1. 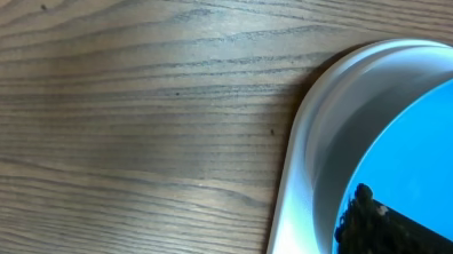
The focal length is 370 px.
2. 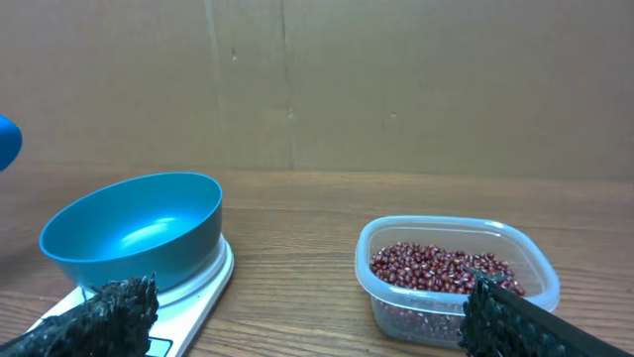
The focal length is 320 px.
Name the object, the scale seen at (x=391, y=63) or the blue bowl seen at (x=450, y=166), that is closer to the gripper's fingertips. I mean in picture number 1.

the scale

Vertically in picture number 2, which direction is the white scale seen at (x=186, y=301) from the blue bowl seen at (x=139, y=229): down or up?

down

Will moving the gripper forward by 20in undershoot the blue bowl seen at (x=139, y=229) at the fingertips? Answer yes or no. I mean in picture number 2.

no

